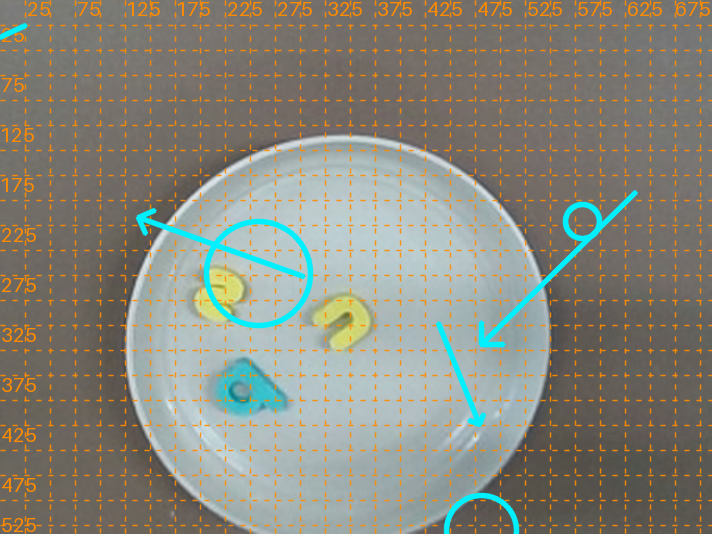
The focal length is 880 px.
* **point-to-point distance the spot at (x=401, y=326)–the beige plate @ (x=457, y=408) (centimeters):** 5.1
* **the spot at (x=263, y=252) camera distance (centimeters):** 41.5
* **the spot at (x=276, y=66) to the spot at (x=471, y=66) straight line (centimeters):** 9.1
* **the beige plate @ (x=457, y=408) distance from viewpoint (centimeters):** 43.7
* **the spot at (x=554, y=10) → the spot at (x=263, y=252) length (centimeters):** 17.8
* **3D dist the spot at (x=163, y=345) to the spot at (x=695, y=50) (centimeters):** 29.0
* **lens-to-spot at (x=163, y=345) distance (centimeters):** 41.2
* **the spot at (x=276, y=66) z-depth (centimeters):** 40.6
